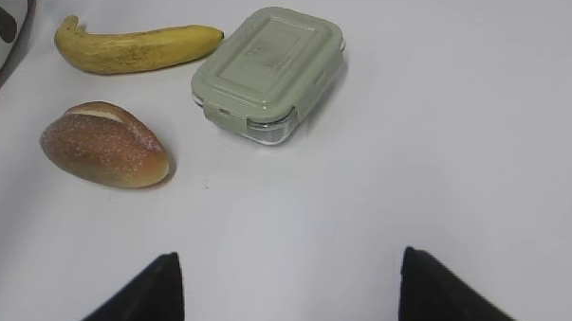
To touch the banana, the robot must shift its gripper 146 millimetres left, 3 millimetres up and 395 millimetres forward.
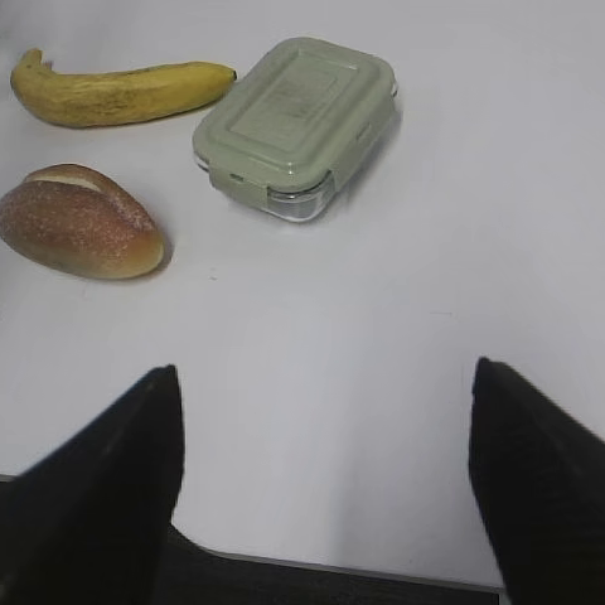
To touch the banana, the robot must shift its gripper 151 millimetres left, 3 millimetres up and 394 millimetres forward.
